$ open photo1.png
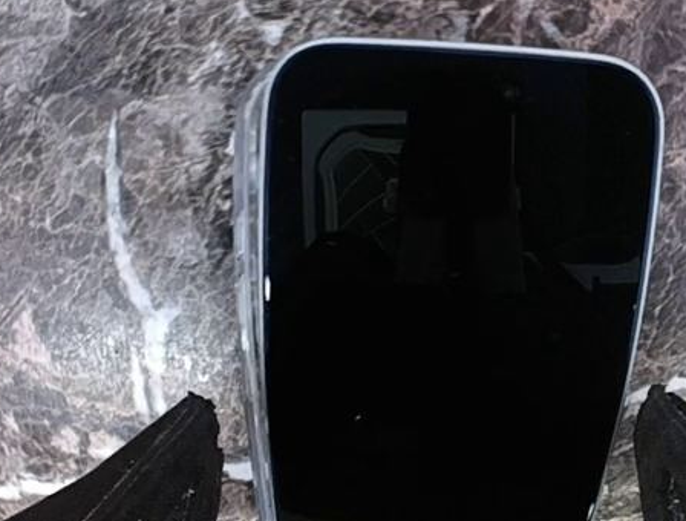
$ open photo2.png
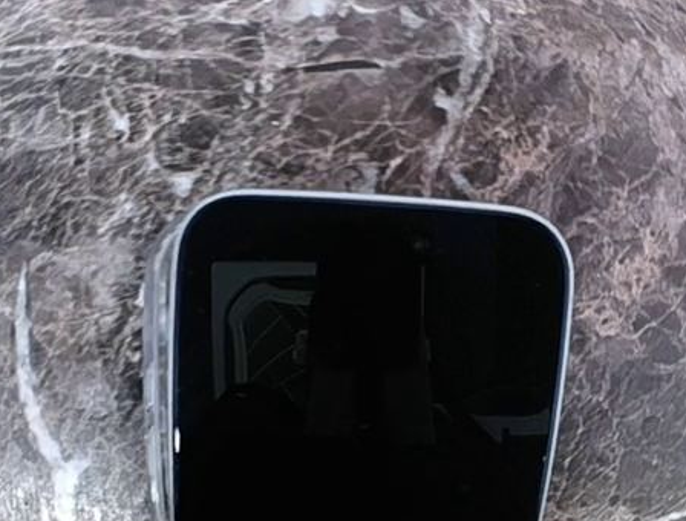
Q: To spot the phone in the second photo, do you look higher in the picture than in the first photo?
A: no
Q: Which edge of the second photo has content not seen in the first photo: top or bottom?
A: top
